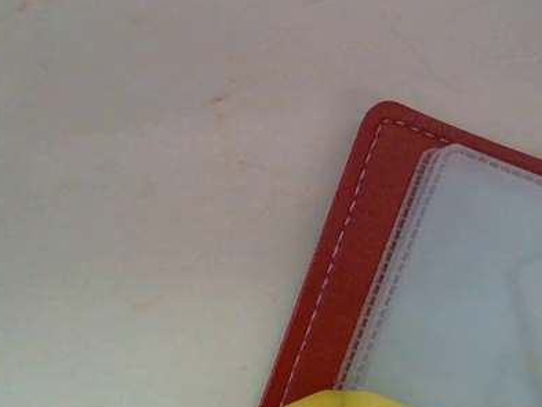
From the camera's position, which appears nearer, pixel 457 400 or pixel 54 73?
pixel 457 400

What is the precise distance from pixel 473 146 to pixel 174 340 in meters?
0.067

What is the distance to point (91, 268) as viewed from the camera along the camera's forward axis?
106 millimetres

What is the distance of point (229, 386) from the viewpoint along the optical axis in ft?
0.332

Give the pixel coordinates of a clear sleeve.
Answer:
(501, 258)

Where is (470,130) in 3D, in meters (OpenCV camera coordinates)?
(0.039, -0.014, 0.101)

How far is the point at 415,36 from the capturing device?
0.104 metres

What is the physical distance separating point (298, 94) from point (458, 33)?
0.033 meters

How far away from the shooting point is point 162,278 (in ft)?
0.342

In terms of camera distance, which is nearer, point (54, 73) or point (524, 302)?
point (524, 302)

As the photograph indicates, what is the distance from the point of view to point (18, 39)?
0.111m

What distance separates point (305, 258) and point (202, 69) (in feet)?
0.135

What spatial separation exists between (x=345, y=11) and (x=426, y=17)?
0.052 feet

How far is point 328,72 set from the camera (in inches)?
4.12

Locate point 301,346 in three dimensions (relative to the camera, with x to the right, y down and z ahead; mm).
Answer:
(6, 26, 97)

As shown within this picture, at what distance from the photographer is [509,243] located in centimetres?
8.7

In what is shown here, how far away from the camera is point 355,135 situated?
0.103 meters
